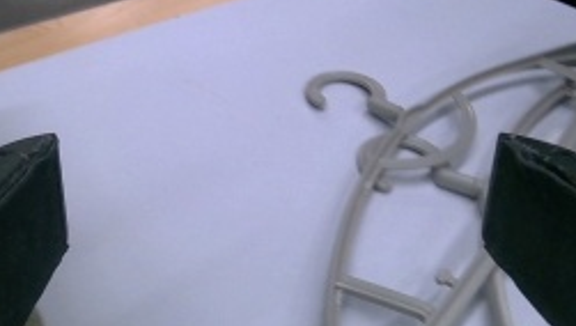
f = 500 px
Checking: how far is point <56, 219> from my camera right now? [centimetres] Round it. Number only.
9

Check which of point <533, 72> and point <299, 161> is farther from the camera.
point <533, 72>

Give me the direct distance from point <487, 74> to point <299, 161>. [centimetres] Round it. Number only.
20

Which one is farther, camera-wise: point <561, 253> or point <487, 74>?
point <487, 74>

